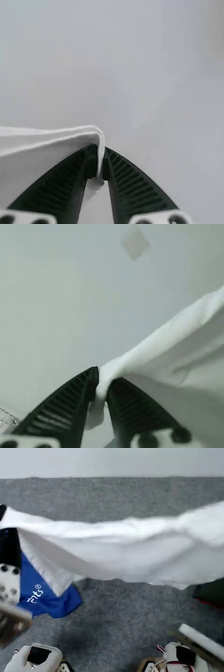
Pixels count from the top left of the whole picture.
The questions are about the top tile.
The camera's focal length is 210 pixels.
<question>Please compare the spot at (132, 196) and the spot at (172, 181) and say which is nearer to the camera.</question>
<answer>spot at (132, 196)</answer>
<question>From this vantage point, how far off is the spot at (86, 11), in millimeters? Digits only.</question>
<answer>255</answer>
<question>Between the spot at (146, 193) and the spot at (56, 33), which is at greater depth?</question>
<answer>spot at (56, 33)</answer>
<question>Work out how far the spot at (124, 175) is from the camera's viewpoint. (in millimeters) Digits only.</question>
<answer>101</answer>
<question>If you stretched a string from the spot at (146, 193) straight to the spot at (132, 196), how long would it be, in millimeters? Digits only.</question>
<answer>6</answer>
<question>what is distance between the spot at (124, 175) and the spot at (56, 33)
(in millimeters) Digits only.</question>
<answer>202</answer>
